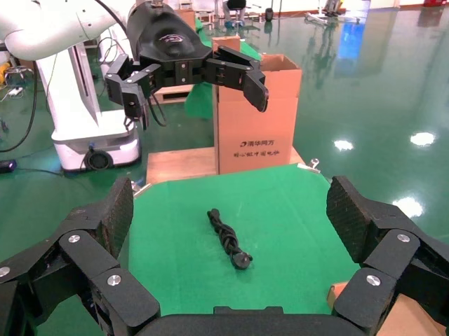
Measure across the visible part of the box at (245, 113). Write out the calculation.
Real size: about 41.3 cm
Endpoints: (213, 115), (296, 112)
Size in the image = sqrt((296 - 213)^2 + (115 - 112)^2) = 83 px
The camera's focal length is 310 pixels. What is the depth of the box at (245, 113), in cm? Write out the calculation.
Depth = focal length * real size / size in the image = 310 * 41.3 / 83 = 154.3 cm
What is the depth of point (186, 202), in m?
0.87
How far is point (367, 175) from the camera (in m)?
2.13
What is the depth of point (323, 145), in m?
2.46
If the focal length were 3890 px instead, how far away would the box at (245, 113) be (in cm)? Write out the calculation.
Depth = focal length * real size / size in the image = 3890 * 41.3 / 83 = 1935.6 cm
